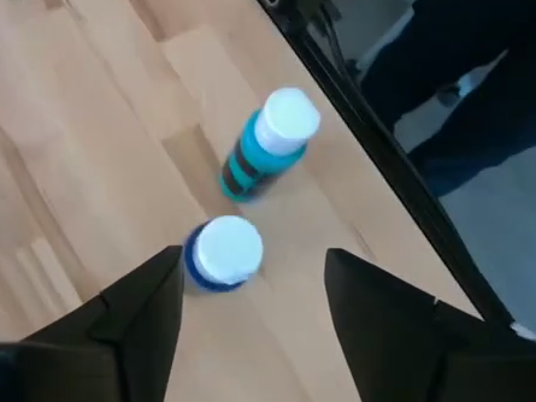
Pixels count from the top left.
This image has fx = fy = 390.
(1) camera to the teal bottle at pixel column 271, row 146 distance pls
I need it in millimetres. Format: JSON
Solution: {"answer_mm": 191}
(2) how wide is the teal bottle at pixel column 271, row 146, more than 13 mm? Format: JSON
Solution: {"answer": true}
